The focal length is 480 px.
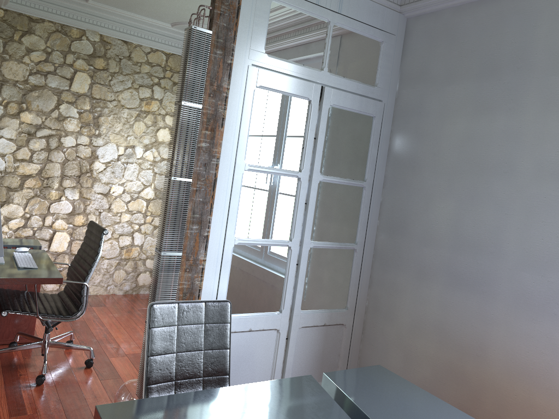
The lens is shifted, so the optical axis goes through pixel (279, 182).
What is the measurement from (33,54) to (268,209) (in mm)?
3309

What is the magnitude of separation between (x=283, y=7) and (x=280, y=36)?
0.53m

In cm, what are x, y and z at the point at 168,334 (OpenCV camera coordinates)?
(-51, 70, 224)

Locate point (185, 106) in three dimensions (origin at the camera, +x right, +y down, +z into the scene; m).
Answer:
(-0.49, -0.40, 2.53)

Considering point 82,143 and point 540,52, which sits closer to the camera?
point 540,52

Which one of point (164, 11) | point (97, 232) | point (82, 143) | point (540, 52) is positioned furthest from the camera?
point (82, 143)

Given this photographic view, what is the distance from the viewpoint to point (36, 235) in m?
4.91

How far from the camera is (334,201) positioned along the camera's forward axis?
3174 mm

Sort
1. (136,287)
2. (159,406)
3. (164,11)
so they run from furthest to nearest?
(136,287)
(164,11)
(159,406)

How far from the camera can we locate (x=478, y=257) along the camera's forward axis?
2.72m

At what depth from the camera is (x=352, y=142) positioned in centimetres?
321

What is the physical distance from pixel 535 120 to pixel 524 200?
42cm

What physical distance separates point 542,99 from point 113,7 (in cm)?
399

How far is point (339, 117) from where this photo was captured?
3.13m

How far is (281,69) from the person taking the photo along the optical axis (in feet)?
9.33

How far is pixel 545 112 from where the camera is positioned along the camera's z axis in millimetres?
2494

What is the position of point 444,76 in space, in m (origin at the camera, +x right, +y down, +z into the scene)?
(1.04, -0.67, 3.05)

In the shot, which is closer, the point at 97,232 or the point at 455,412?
the point at 455,412

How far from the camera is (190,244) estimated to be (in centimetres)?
262

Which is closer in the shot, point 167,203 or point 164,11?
point 167,203

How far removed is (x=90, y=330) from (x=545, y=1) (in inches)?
164

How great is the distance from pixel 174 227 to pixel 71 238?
3044mm

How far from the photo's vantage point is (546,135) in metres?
2.47
